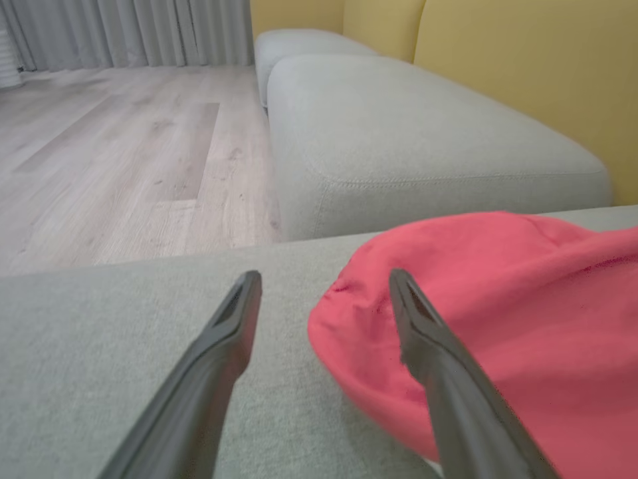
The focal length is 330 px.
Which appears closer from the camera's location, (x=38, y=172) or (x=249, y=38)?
(x=38, y=172)

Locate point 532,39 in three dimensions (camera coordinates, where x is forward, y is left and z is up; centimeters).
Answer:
(76.4, -50.9, 47.7)

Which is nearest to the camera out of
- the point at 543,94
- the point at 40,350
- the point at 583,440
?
the point at 583,440

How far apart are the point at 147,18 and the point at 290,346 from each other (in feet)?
11.637

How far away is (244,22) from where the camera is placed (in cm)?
295.6

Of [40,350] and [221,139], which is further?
[221,139]

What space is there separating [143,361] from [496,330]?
18.4 centimetres

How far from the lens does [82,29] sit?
2733 mm

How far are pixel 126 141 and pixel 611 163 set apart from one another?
1685 mm

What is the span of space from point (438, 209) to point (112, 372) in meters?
0.442

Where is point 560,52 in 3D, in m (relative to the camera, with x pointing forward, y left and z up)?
(0.689, -0.522, 0.406)

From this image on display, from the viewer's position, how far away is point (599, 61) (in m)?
0.605

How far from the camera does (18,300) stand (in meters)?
0.230

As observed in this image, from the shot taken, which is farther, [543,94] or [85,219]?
[85,219]

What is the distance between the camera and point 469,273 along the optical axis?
15.8 centimetres

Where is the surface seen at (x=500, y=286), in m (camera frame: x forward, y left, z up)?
(0.141, -0.081, -0.021)

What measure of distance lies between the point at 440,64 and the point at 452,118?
0.704 meters

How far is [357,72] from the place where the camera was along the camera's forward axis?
37.62 inches

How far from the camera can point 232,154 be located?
1.378 metres

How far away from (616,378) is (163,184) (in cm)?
124.1

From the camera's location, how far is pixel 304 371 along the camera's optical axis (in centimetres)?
17.2

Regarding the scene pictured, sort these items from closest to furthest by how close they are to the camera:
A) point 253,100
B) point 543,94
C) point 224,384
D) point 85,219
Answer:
point 224,384 → point 543,94 → point 85,219 → point 253,100

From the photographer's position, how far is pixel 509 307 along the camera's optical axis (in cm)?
14.3
